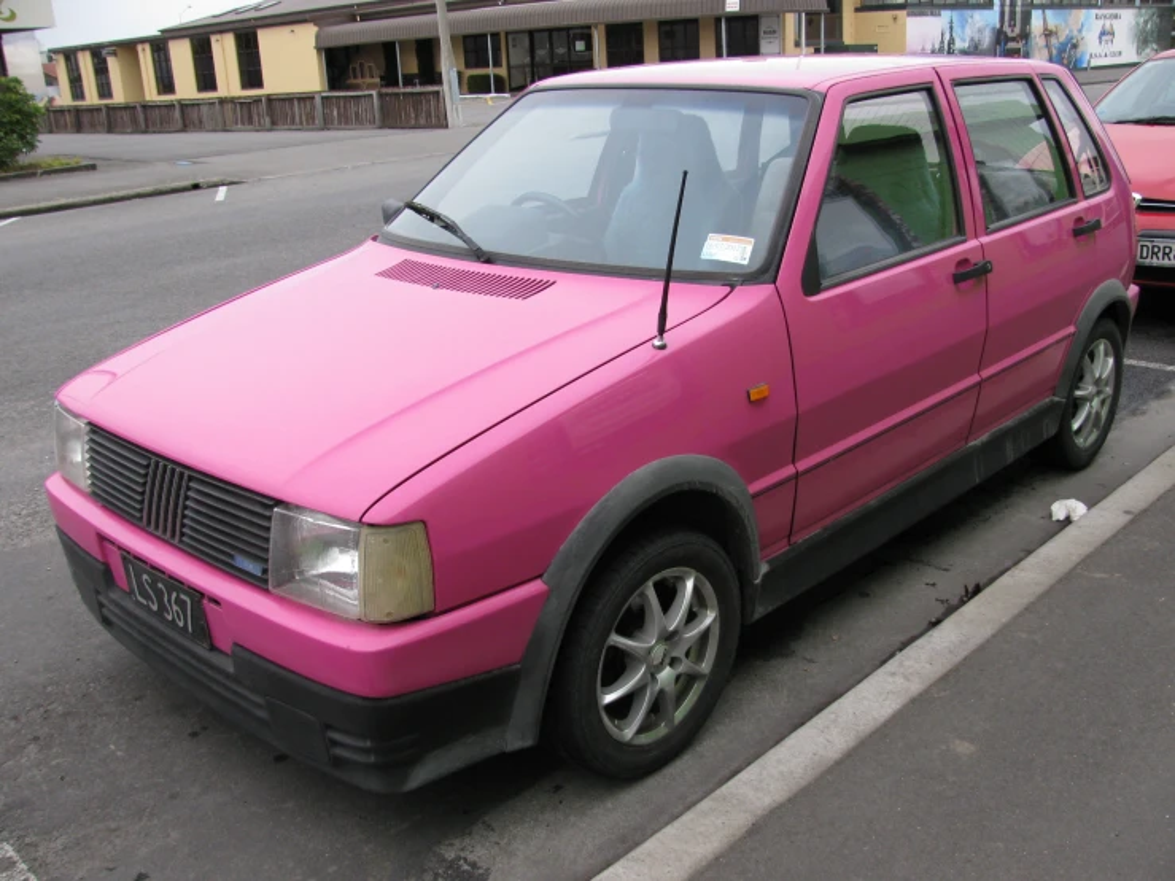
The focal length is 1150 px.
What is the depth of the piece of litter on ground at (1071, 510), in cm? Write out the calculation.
Edges: (1050, 510), (1088, 510)
Physical size ≈ 15.2 cm
Size in the image = 1088 − 1050 = 38 px
Distance = focal length × physical size ÷ size in the image = 1150 × 15.2 ÷ 38 = 460.0 cm
